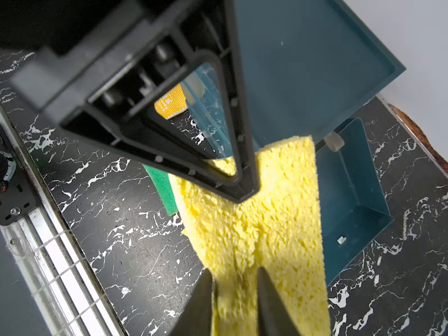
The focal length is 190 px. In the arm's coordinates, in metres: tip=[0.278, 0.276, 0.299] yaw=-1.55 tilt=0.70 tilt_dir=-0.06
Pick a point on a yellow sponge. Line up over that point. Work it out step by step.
Yellow sponge: pixel (265, 227)
Spot straight below the gripper: (236, 277)
Error right in the picture: about 0.015 m
Error up in the picture: about 0.023 m
Picture right, in the arm's axes = (cos(yaw), sin(yaw)) = (cos(-1.55), sin(-1.55)) = (0.021, -1.000)
Picture up, in the arm's axes = (-sin(yaw), cos(yaw)) = (1.000, 0.021)
Move = error right * picture right + error up * picture up = 0.015 * (0.021, -1.000) + 0.023 * (1.000, 0.021) = (0.023, -0.015) m
New position = tip + move = (0.278, 0.276) + (0.023, -0.015) = (0.301, 0.261) m
Distance to move = sqrt(0.023^2 + (-0.015)^2) = 0.027 m
Already lined up (within 0.02 m)? 0.027 >= 0.02, so no
